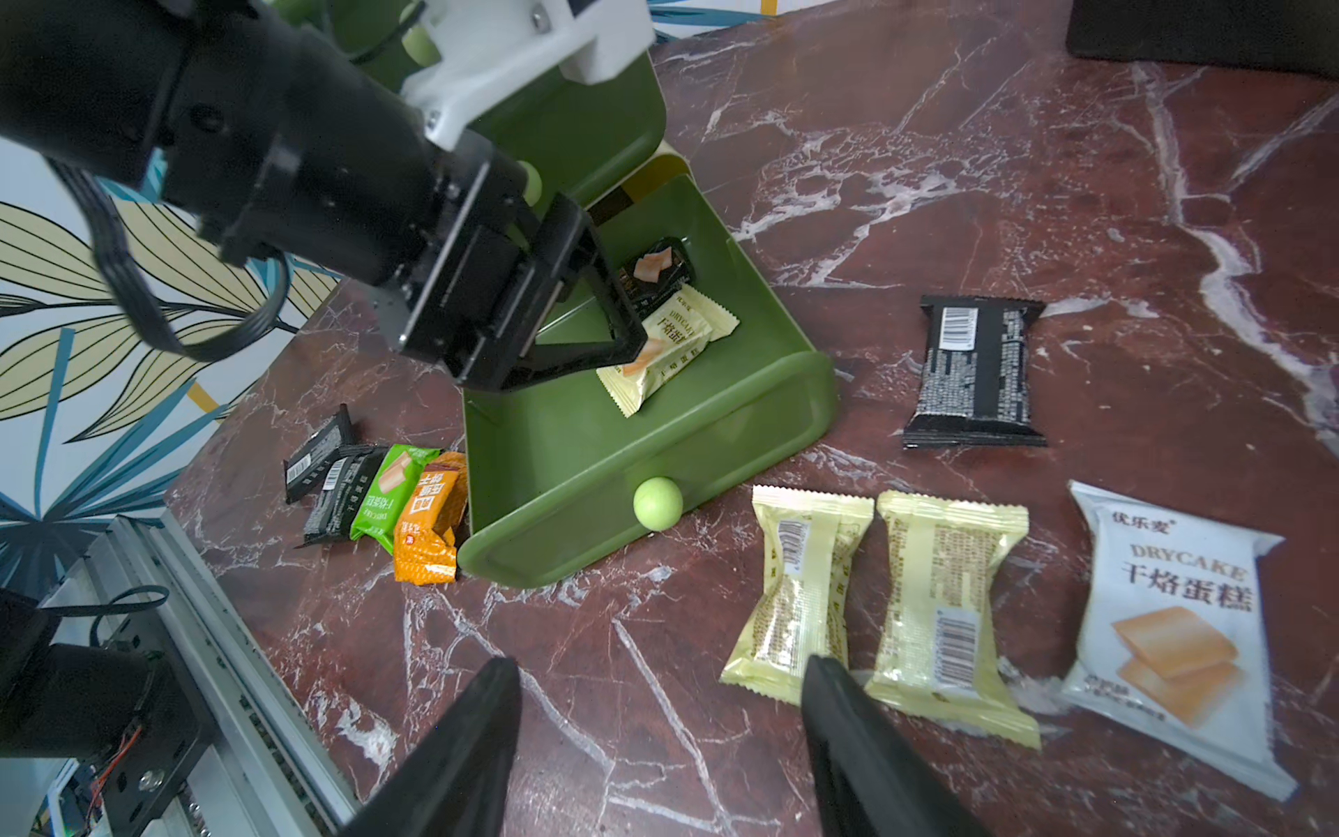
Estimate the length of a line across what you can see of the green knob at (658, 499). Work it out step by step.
True size: about 2.4 cm
Edges: (658, 477), (658, 531)
Apparent size = 531 - 477 = 54 px
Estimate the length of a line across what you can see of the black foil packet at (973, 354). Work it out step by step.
True size: about 7.5 cm
Edges: (973, 297), (974, 445)
Apparent size = sqrt((974 - 973)^2 + (445 - 297)^2) = 148 px
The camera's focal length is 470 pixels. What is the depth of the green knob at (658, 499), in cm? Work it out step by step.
Depth = focal length * true size / apparent size = 470 * 2.4 / 54 = 20.9 cm
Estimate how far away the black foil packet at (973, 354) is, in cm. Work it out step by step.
Depth = focal length * true size / apparent size = 470 * 7.5 / 148 = 23.8 cm
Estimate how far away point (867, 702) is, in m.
0.079
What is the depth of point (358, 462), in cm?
37.9
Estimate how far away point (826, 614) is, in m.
0.190
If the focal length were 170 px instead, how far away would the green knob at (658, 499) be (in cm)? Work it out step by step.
Depth = focal length * true size / apparent size = 170 * 2.4 / 54 = 7.6 cm
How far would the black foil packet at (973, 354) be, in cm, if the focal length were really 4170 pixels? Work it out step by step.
Depth = focal length * true size / apparent size = 4170 * 7.5 / 148 = 211.3 cm
